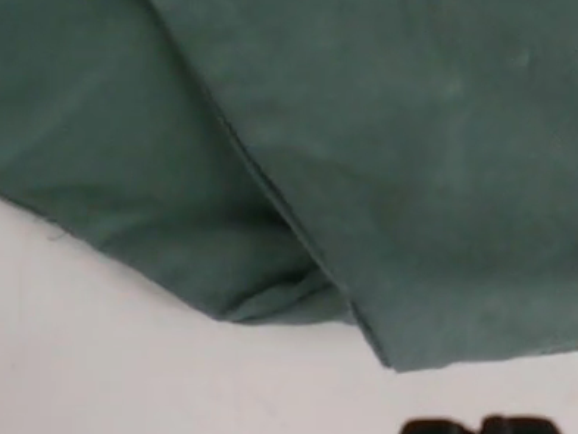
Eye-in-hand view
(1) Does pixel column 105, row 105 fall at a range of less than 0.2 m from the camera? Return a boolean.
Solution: false
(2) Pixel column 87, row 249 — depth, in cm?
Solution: 24.4
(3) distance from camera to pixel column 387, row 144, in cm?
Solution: 22.6
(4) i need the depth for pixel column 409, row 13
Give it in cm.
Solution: 22.8
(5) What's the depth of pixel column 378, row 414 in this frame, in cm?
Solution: 22.2
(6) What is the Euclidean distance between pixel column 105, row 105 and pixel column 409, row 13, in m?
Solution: 0.058
